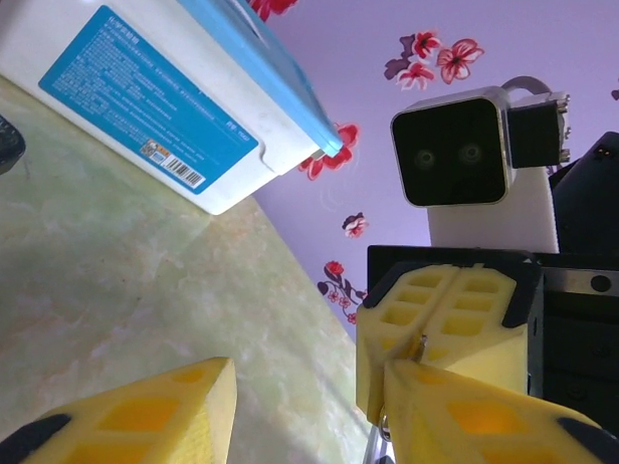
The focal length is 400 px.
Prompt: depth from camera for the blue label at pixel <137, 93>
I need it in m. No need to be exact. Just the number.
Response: 0.36

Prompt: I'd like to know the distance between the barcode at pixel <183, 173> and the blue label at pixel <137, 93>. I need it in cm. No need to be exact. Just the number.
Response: 10

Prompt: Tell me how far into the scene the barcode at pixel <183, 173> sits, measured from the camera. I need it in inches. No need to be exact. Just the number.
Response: 17

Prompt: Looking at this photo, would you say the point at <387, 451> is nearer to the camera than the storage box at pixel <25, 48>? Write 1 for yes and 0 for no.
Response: 0

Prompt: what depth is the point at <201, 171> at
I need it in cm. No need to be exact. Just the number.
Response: 44

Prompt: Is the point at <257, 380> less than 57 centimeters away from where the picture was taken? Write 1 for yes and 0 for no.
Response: 1

